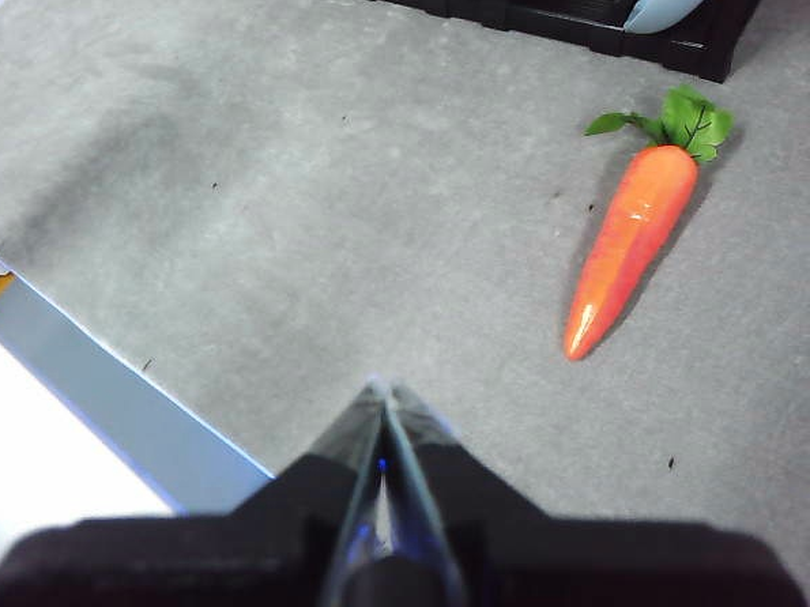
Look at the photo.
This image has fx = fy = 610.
How far are the gripper fingertips from the carrot?
(a) 17.0 cm (b) 28.4 cm
b
